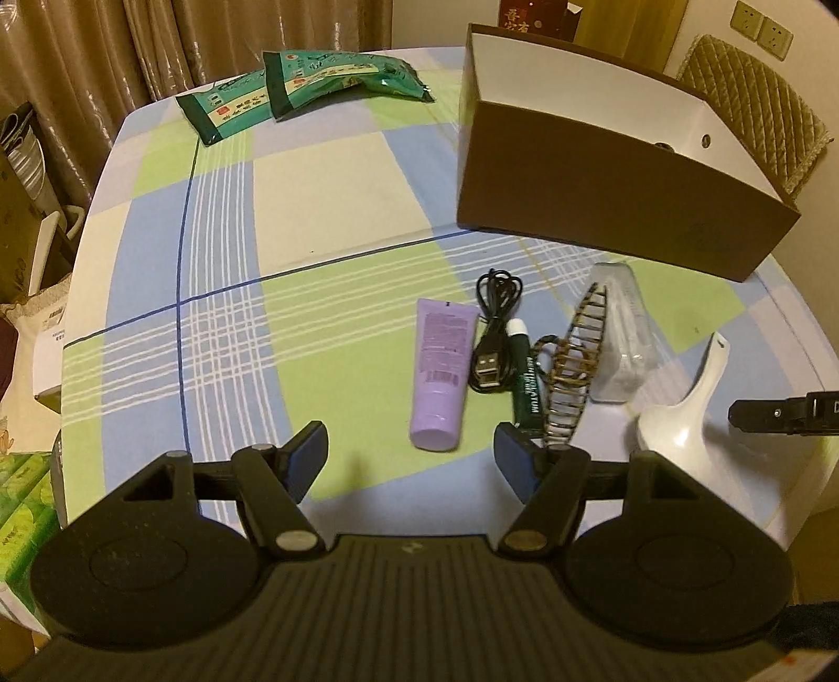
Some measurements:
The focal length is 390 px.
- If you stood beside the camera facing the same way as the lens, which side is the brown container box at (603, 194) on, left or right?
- right
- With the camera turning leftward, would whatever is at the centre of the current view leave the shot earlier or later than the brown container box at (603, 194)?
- later
